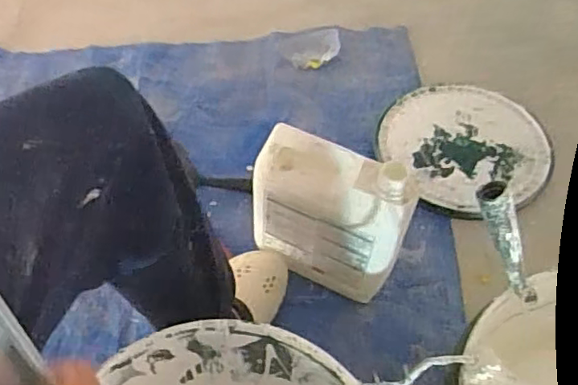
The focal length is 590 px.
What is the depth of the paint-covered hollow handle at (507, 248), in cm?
51.5
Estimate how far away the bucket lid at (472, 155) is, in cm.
105.6
